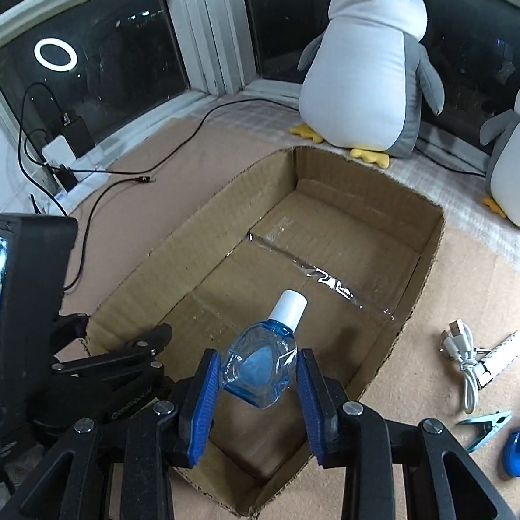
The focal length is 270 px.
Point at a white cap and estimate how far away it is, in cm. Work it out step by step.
Location: (289, 310)
Endpoints: (277, 302), (301, 315)
Span in the image = √((301 - 277)² + (315 - 302)²) = 27 px
Real span ≈ 1.3 cm
Distance = focal length × real span / span in the image = 270 × 1.3 / 27 = 13.0 cm
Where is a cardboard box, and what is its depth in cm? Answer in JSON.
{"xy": [310, 221], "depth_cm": 26.2}
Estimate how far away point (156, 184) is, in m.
0.344
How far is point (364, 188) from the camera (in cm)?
23.0
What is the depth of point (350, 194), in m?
0.247
